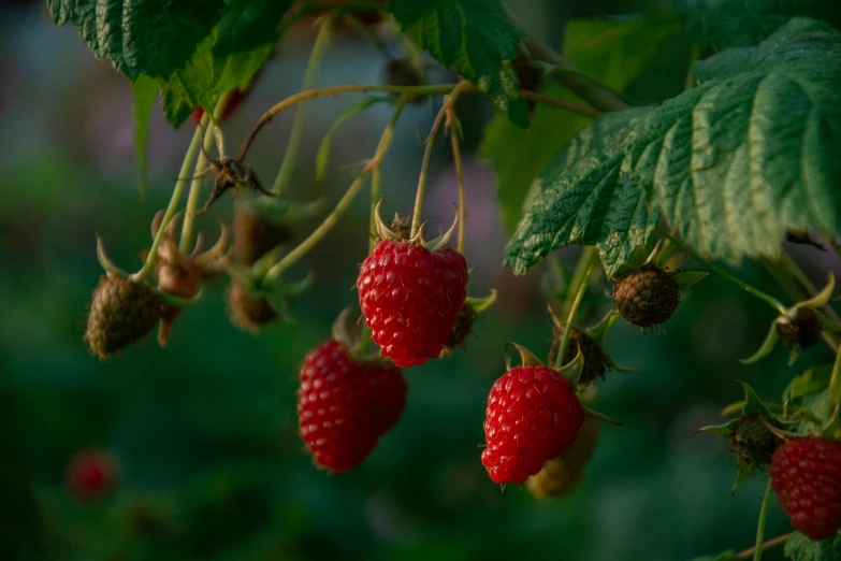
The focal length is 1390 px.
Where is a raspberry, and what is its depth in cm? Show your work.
Location: (346, 405)
Edge pixels: (338, 472), (347, 348)
Apparent span = sqrt((347 - 338)^2 + (472 - 348)^2) = 124 px
Physical span ≈ 2.3 cm
Depth = focal length * physical span / apparent span = 1390 * 2.3 / 124 = 25.8 cm
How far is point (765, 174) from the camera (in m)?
0.19
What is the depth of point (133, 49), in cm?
22.1
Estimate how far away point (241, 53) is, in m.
0.24
